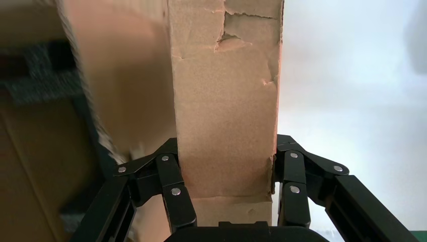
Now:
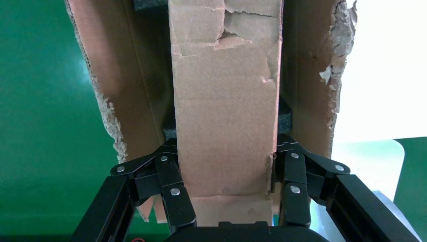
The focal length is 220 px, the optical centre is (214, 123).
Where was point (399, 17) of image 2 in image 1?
[291, 110]
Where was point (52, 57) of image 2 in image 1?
out of view
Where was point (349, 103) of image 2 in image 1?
hidden
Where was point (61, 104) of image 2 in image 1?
out of view
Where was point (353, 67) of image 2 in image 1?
hidden
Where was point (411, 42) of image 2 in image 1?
[309, 135]
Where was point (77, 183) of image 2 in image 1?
out of view
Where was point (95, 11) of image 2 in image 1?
out of view
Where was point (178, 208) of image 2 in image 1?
on the gripper
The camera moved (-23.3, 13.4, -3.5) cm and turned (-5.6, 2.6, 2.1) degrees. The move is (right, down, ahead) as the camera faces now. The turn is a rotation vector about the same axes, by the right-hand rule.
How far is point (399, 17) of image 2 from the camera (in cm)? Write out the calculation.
In image 1: (291, 110)
Lens distortion: small
Without the rotation = (291, 110) rotated by (5.6, -2.6, -2.1) degrees = (280, 86)
Disparity in x = 280 - 399 = -119 px
Pixels from centre = 280 - 214 = 66 px
Depth = (focal length * move right - pixels from centre * move ahead) / disparity = (220 * (-23.3) - 66 * (-3.5)) / (-119) = (-5126 - (-231)) / (-119) = -4895 / (-119) = 41.1 cm
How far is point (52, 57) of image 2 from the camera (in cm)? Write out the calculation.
In image 1: out of view, so can't triangulate
Depth ≈ 48.9 cm
